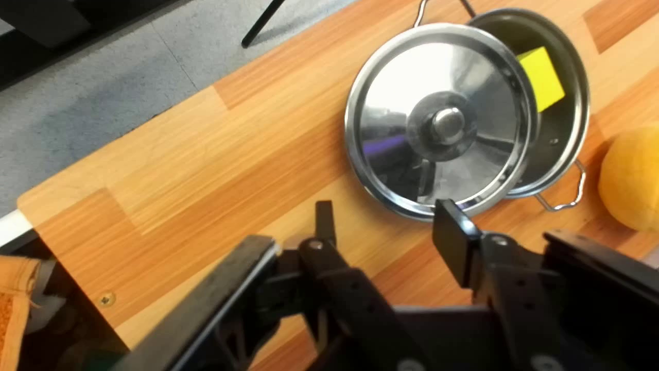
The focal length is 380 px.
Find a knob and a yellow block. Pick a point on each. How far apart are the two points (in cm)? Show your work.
Knob: at (448, 123), depth ≈ 19.0 cm
Yellow block: at (545, 79), depth ≈ 20.4 cm
Difference across the image ≈ 6.2 cm
Depth difference = 20.4 - 19.0 = 1.4 cm
Straight-line distance = sqrt(difference across the image^2 + depth difference^2) = sqrt(6.2^2 + 1.4^2) = 6.4 cm
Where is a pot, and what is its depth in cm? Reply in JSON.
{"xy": [575, 87], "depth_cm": 20.8}
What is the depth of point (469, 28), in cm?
18.8
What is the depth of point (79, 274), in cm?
18.3
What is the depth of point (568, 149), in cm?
21.1
